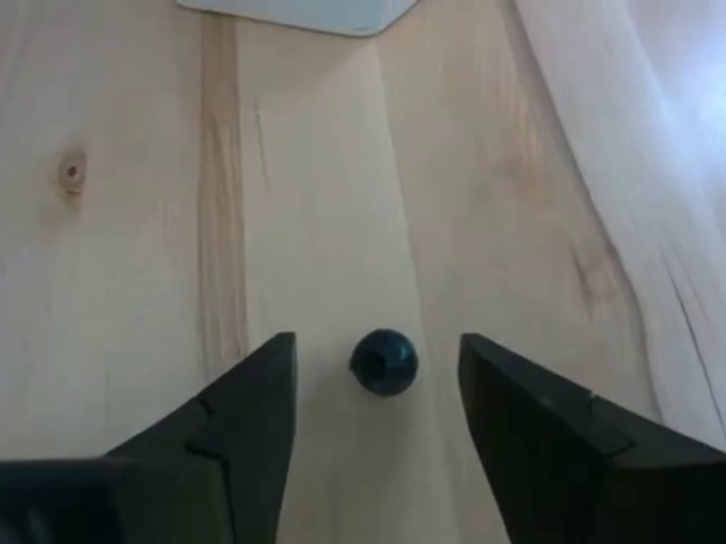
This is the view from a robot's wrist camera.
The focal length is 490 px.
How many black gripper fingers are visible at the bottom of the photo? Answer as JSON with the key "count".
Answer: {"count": 2}
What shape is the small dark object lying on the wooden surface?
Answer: Round, like a ball
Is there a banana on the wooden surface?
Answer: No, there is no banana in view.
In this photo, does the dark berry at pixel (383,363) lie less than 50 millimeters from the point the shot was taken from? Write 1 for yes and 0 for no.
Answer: 0
